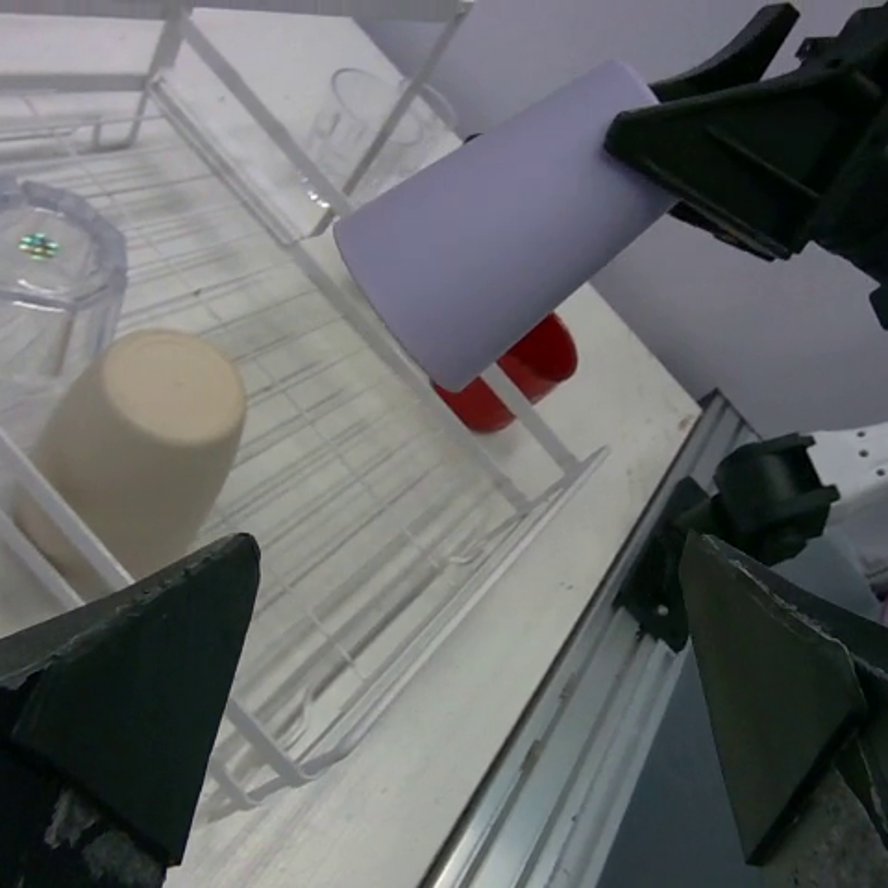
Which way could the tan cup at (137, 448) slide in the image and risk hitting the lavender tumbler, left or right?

Right.

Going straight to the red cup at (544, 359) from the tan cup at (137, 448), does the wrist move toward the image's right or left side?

Right.

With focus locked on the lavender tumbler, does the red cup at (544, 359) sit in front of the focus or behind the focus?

Behind the focus.

